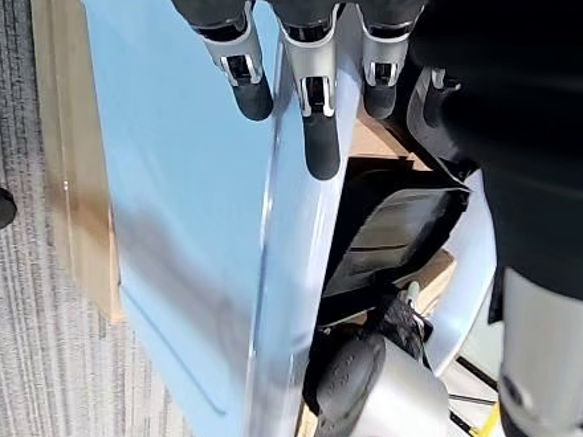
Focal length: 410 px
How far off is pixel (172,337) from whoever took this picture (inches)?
about 16.3 in
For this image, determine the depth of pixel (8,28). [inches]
about 22.8 in
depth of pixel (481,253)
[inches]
about 22.6 in
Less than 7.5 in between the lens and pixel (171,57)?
no
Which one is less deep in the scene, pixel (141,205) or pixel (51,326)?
pixel (141,205)
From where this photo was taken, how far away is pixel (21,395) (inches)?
about 34.8 in
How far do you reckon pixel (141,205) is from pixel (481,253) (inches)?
about 17.7 in
